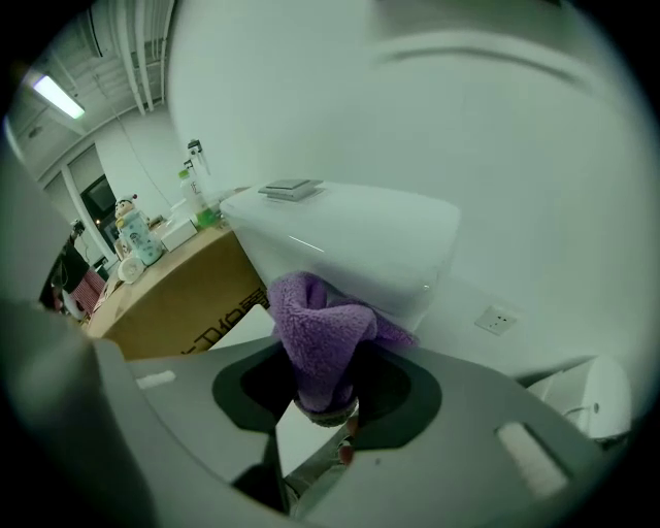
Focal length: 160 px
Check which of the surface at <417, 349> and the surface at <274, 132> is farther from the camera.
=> Farther: the surface at <274, 132>
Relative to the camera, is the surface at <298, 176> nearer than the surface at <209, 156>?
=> Yes.
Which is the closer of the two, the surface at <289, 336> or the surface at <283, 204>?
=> The surface at <289, 336> is in front.
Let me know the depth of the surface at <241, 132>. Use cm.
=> 48.7 cm or so.
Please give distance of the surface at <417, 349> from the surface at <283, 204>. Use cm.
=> approx 15.9 cm
